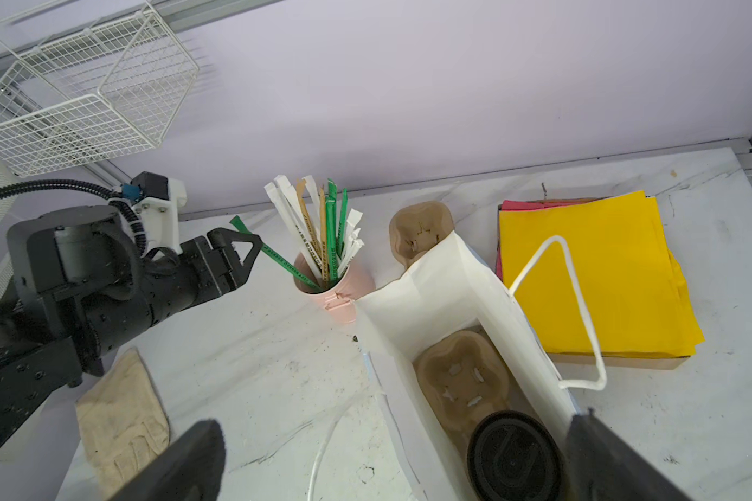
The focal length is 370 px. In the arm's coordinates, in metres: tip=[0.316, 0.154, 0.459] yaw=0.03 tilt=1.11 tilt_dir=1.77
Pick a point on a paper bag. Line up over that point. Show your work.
Paper bag: pixel (444, 274)
Going straight down, the gripper lands at: (496, 482)
Gap right in the image ≈ -0.014 m
Gap up in the image ≈ 0.158 m
Image right, in the arm's axes = (cos(yaw), sin(yaw)) = (cos(0.03), sin(0.03)) = (1.000, 0.030)
Image up, in the arm's axes = (-sin(yaw), cos(yaw)) = (-0.030, 1.000)
Move = gap right × image right + gap up × image up = -0.014 × (1.000, 0.030) + 0.158 × (-0.030, 1.000) = (-0.019, 0.158) m
Goal = tip + move = (0.316, 0.154) + (-0.019, 0.158) = (0.297, 0.312) m
Length of the move = √((-0.019)² + 0.158²) = 0.159 m
Lined up to begin with (within 0.02 m)? 0.159 ≥ 0.02, so no
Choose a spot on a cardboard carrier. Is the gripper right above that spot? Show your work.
Cardboard carrier: pixel (462, 380)
Going straight down, the gripper lands at: (496, 482)
Gap right in the image ≈ -0.035 m
Gap up in the image ≈ 0.113 m
Image right, in the arm's axes = (cos(yaw), sin(yaw)) = (cos(0.03), sin(0.03)) = (1.000, 0.030)
Image up, in the arm's axes = (-sin(yaw), cos(yaw)) = (-0.030, 1.000)
Move = gap right × image right + gap up × image up = -0.035 × (1.000, 0.030) + 0.113 × (-0.030, 1.000) = (-0.038, 0.112) m
Goal = tip + move = (0.316, 0.154) + (-0.038, 0.112) = (0.278, 0.266) m
Length of the move = √((-0.038)² + 0.112²) = 0.118 m
Lined up (within 0.02 m)? 0.118 ≥ 0.02, so no
